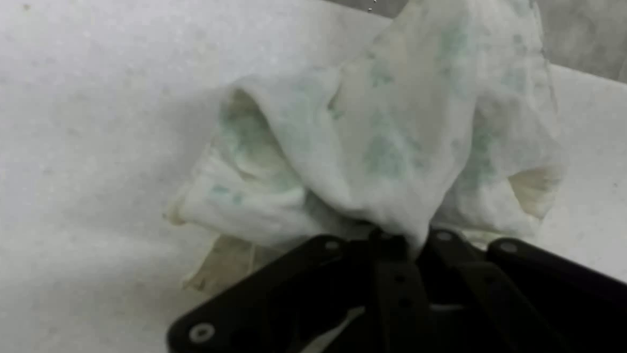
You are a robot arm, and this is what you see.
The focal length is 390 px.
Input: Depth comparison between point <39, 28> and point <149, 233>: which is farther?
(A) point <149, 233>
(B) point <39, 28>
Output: (A)
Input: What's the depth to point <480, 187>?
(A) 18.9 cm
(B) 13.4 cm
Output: (B)
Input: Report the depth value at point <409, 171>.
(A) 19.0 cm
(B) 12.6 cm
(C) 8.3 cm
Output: (B)
